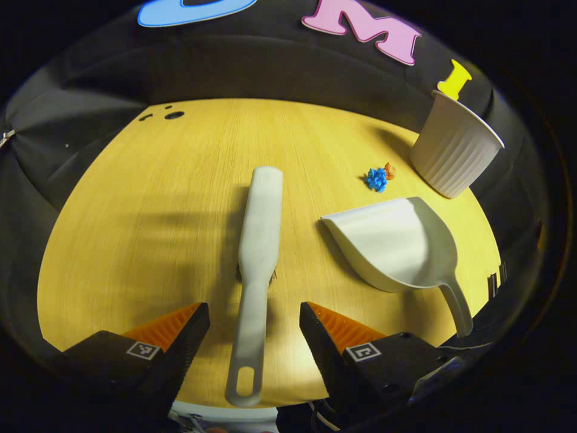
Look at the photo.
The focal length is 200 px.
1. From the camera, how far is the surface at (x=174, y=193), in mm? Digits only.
228
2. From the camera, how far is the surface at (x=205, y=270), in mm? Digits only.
180
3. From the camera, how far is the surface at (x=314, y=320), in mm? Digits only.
112
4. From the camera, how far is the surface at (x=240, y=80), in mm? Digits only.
404
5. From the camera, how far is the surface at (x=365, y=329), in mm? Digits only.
93
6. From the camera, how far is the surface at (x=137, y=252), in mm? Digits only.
169
